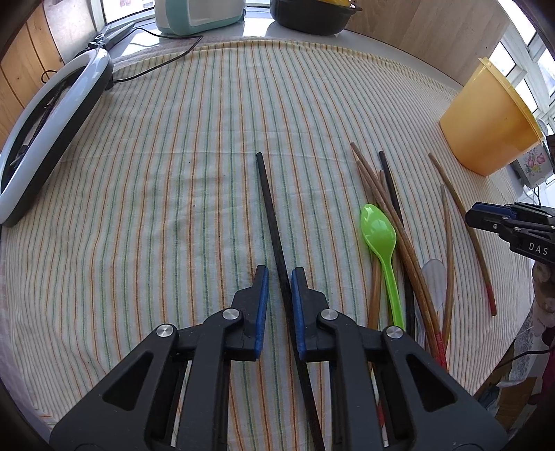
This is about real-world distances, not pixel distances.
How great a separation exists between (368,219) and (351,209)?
0.053 feet

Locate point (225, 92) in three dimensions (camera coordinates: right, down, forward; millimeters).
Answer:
(-51, -122, 175)

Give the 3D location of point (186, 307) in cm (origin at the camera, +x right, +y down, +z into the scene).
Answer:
(-5.5, 5.3, 11.1)

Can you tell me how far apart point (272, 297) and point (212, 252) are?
1.80 inches

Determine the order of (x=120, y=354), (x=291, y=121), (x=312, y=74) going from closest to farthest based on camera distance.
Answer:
(x=120, y=354) → (x=291, y=121) → (x=312, y=74)

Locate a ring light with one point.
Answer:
(48, 128)

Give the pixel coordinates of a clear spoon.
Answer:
[435, 277]

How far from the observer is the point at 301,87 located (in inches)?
7.64

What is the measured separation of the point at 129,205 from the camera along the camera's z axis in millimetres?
125

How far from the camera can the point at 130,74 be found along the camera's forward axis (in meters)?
0.169

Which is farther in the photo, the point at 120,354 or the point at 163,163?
the point at 163,163

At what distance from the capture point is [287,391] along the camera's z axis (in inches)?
4.01

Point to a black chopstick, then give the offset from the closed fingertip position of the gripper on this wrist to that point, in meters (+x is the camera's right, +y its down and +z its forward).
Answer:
[272,222], offset (-0.003, -0.033, 0.007)

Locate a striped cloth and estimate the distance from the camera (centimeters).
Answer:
(173, 173), 13.9 centimeters

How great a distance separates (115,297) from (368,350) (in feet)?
0.472

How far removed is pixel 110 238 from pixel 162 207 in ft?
0.150

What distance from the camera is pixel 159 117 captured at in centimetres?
15.4

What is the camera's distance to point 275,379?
104mm

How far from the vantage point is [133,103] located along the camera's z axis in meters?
0.156

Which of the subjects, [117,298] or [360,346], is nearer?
[360,346]

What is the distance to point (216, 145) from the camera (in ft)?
0.500

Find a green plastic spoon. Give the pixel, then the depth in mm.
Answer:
[380, 236], 135 mm
